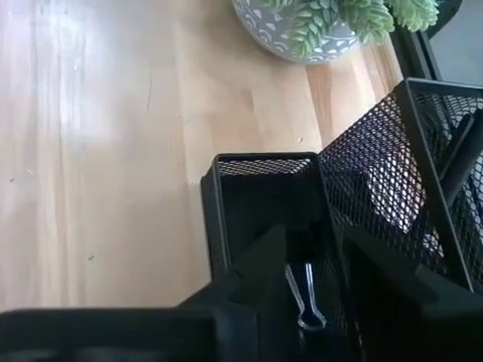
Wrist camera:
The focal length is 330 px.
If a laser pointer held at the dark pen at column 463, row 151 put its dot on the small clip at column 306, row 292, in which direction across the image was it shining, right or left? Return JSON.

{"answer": "left"}

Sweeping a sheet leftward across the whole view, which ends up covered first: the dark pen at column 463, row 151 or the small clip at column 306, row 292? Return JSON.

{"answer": "the dark pen"}

